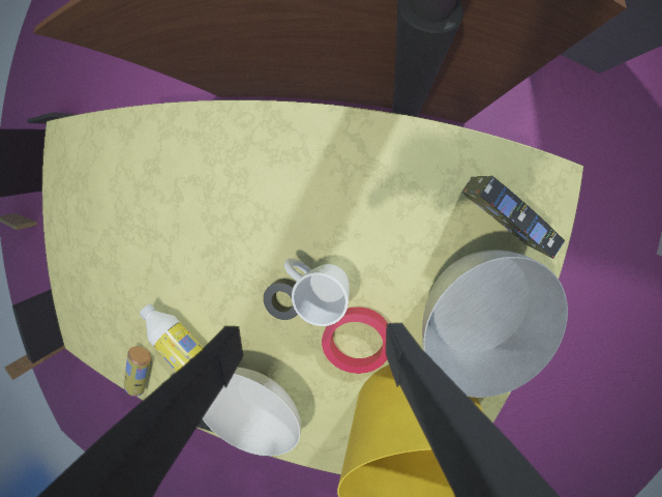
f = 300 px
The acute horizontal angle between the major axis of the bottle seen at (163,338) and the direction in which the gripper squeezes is 47 deg.
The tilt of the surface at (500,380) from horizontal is 85 deg.
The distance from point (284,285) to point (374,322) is 13.4 cm.
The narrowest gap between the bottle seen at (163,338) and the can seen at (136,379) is 9.2 cm.
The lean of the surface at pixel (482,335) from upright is 90 deg.
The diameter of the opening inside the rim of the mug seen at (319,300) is 6.4 cm.
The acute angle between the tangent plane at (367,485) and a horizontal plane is 89 deg.
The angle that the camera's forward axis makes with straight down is 17 deg.
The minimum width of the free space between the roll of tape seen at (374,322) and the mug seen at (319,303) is 1.1 cm.
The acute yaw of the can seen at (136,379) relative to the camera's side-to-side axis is 59 deg.
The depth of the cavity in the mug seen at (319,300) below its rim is 5.7 cm.
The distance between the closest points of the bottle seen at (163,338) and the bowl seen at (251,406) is 0.7 cm.
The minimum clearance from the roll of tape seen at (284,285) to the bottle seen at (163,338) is 15.6 cm.
